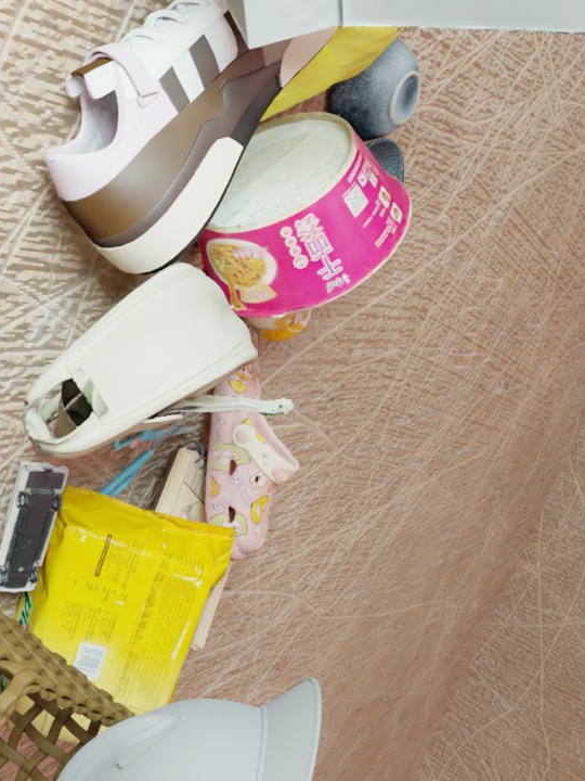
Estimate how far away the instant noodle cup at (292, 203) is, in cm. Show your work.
Edges: (218, 285), (369, 149)
Real size across the line of sight ≈ 16.0 cm
Size in the image = sqrt((369 - 218)^2 + (285 - 149)^2) = 203 px
Focal length ≈ 990 px
Depth = focal length * real size / size in the image = 990 * 16.0 / 203 = 78.0 cm
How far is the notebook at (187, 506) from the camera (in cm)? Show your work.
Edges: (174, 458), (207, 638)
Real size across the line of sight ≈ 18.4 cm
Size in the image = sqrt((207 - 174)^2 + (638 - 458)^2) = 183 px
Depth = focal length * real size / size in the image = 990 * 18.4 / 183 = 99.5 cm
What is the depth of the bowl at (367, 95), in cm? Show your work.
Edges: (327, 109), (409, 48)
Real size across the line of sight ≈ 9.5 cm
Size in the image = sqrt((409 - 327)^2 + (109 - 48)^2) = 102 px
Depth = focal length * real size / size in the image = 990 * 9.5 / 102 = 92.2 cm
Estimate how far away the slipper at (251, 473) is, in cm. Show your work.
Edges: (252, 364), (239, 559)
Real size across the line of sight ≈ 18.6 cm
Size in the image = sqrt((252 - 239)^2 + (559 - 364)^2) = 195 px
Depth = focal length * real size / size in the image = 990 * 18.6 / 195 = 94.4 cm
